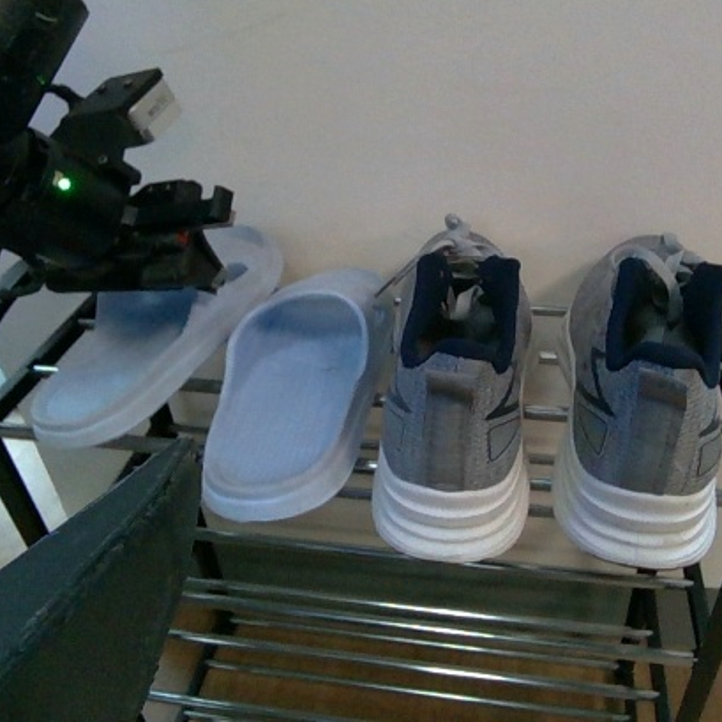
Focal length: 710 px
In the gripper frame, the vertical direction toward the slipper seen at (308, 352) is down.
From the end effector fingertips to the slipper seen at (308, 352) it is 43.0 centimetres.
